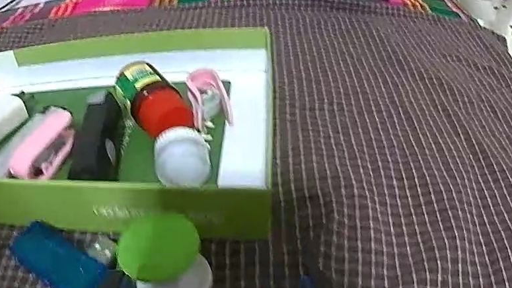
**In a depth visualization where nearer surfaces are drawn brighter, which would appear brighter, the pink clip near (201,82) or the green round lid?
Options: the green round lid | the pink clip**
the green round lid

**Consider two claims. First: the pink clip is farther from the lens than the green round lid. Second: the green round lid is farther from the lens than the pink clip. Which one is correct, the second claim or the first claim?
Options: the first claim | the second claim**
the first claim

